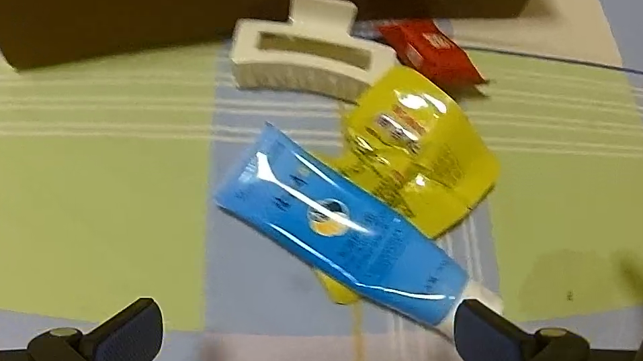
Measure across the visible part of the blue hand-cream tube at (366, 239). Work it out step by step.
Real size: about 4.2 cm
Edges: (338, 280), (389, 207)
Size in the image = sqrt((389 - 338)^2 + (280 - 207)^2) = 89 px
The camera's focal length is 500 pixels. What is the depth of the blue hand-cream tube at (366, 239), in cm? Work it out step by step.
Distance = focal length * real size / size in the image = 500 * 4.2 / 89 = 23.6 cm
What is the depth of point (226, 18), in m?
0.274
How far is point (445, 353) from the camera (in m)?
0.228
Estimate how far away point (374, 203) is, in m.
0.235
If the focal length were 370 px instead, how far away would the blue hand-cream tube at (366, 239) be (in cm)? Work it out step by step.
Distance = focal length * real size / size in the image = 370 * 4.2 / 89 = 17.5 cm
